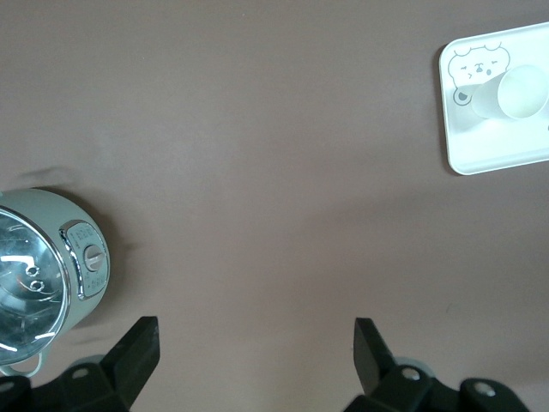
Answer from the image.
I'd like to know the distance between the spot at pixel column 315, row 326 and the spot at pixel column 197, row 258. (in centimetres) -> 25.0 centimetres
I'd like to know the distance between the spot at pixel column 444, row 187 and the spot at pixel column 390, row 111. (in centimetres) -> 16.5 centimetres
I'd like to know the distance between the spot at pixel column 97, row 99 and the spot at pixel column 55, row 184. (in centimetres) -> 16.4 centimetres
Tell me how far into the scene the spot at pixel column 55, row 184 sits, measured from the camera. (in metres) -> 0.568 metres
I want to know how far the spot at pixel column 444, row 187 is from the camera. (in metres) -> 0.579 metres
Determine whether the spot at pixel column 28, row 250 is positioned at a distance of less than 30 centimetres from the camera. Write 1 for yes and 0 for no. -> 0
